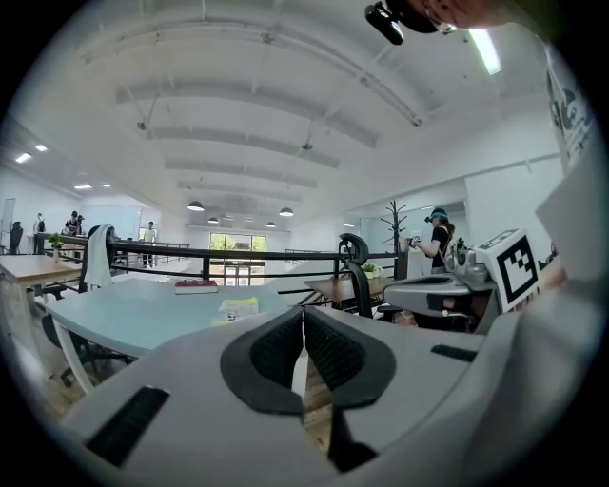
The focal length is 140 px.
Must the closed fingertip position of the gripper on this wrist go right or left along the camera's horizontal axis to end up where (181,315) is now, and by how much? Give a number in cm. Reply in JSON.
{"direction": "left", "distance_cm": 54.5}

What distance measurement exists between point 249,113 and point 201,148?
1.920 m

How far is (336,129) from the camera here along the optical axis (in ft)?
8.006

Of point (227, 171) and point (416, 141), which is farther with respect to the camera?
point (227, 171)

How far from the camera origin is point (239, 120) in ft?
7.860

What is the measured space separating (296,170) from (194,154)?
3236 mm

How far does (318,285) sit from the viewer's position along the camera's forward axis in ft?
4.071

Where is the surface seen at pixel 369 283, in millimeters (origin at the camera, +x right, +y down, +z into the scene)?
(647, 426, 1309)

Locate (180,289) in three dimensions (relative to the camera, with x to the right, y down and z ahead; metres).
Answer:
(-0.765, 0.303, 0.700)

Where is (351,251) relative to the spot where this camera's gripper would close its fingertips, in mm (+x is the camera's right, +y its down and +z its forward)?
(245, 4, 630)

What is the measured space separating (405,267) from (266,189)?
5479 mm

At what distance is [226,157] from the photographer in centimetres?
364.5

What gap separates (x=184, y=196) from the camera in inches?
185.87

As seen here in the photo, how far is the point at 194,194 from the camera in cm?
489.1

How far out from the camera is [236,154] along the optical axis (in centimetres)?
354.8

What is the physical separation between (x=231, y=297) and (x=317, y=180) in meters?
5.173

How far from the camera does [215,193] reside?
5.265m

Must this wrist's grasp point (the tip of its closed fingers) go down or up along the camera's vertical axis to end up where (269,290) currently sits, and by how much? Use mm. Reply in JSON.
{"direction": "down", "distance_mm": 310}

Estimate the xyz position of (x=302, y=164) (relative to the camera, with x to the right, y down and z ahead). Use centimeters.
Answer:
(-5.7, -237.8, 412.2)

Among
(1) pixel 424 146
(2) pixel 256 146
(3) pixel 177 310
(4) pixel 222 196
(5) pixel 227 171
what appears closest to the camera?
(3) pixel 177 310

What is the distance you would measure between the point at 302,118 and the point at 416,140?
251.0 centimetres

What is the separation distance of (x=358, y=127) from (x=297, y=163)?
6.826ft

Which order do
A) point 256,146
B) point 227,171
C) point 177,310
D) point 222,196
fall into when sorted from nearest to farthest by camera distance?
point 177,310
point 256,146
point 227,171
point 222,196

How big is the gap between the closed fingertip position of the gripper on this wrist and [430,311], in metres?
0.141

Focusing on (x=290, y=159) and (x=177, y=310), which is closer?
(x=177, y=310)

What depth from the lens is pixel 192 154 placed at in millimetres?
3211

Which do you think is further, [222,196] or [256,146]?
[222,196]
